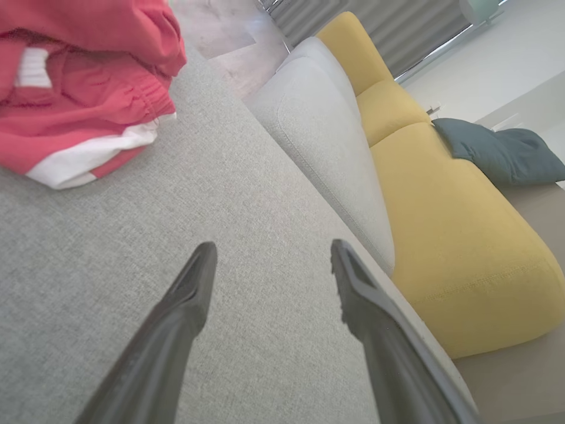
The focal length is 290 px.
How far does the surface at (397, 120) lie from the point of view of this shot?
66.3 inches

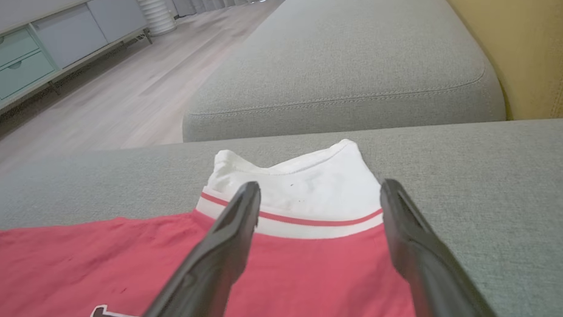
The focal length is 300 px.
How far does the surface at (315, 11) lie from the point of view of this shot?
30.7 inches

